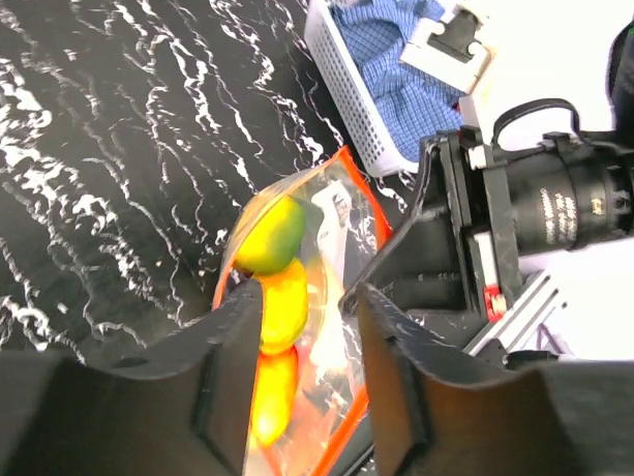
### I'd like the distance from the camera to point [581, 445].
approximately 0.036 m

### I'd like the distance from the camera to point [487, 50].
approximately 0.193 m

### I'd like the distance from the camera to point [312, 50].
approximately 0.647 m

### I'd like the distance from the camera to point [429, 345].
approximately 0.092 m

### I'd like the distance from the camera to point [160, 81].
approximately 0.531 m

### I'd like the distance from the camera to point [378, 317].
approximately 0.118 m

